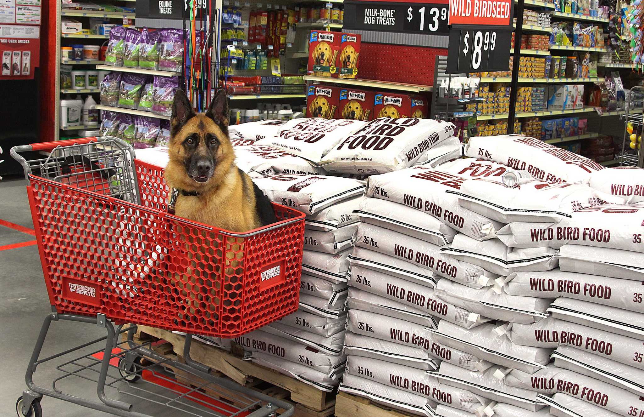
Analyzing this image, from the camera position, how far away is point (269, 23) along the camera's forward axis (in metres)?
7.23

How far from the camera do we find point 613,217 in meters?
2.17

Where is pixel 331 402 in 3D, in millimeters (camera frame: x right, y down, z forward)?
(44, 857, 2836)

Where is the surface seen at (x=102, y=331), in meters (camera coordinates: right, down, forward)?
(-1.30, 0.73, 3.80)

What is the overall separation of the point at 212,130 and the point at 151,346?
4.60 ft

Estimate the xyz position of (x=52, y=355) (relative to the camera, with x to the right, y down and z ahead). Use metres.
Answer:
(-1.43, 0.78, 3.40)

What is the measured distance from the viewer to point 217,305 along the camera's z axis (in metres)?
2.34

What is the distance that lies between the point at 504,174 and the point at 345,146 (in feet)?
2.88

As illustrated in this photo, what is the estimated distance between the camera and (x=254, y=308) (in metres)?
2.41

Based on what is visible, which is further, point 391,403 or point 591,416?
point 391,403

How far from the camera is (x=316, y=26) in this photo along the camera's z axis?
7484mm

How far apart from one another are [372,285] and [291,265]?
1.17 feet

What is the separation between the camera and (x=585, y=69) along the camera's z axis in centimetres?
882

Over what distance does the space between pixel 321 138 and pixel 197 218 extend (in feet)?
3.57

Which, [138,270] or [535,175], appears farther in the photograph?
[535,175]

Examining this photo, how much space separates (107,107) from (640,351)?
5.90 m

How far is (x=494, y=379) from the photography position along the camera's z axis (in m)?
2.38

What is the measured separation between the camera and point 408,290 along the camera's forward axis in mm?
2590

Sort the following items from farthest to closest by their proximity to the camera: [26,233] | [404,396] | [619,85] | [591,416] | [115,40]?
1. [619,85]
2. [115,40]
3. [26,233]
4. [404,396]
5. [591,416]

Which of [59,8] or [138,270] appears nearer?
[138,270]

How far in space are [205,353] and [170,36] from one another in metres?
3.73

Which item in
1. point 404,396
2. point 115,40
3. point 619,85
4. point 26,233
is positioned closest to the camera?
point 404,396

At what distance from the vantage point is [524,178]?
2707mm
